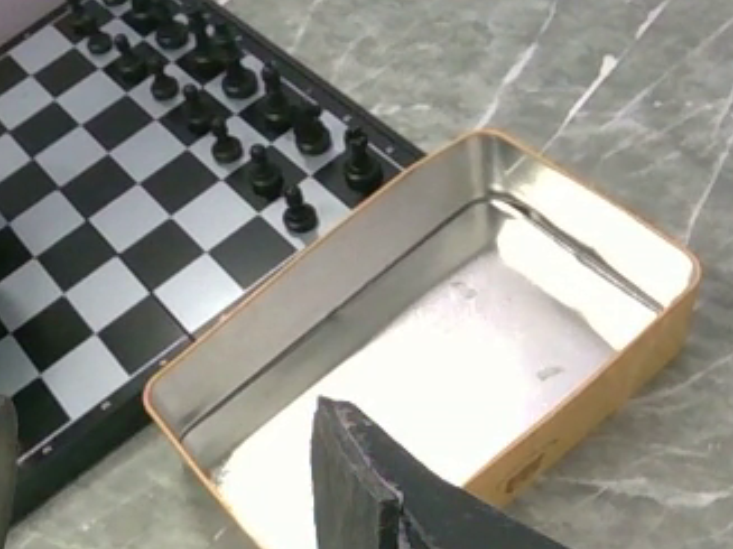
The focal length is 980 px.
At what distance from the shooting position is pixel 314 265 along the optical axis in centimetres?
41.1

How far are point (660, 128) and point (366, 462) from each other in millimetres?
402

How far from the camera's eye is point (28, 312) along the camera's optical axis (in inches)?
17.67

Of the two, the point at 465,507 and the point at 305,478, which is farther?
the point at 305,478

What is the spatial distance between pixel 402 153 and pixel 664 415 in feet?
0.539

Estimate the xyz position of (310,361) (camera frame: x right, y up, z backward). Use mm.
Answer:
(-26, -38, -425)

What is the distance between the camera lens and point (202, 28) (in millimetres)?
525

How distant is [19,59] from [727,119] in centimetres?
38.3

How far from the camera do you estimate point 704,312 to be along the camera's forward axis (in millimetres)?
421

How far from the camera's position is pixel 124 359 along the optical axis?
0.425m

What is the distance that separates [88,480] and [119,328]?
0.071 meters

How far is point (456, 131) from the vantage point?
0.499 m

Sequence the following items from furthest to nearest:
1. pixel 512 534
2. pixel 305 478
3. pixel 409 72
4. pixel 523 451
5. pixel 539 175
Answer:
1. pixel 409 72
2. pixel 539 175
3. pixel 305 478
4. pixel 523 451
5. pixel 512 534

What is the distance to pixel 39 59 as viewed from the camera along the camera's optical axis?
560 millimetres

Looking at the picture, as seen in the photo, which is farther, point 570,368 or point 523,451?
point 570,368

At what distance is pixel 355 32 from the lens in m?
0.553

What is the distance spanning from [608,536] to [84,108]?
345mm

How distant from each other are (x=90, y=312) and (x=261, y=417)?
0.099 meters

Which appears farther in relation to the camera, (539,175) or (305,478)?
(539,175)

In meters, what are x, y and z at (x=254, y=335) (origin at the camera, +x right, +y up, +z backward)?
(-0.048, -0.025, -0.407)

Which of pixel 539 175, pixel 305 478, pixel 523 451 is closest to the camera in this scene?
pixel 523 451

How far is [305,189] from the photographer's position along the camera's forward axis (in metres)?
0.468

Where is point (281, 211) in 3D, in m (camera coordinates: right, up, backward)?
(-0.042, 0.030, -0.461)
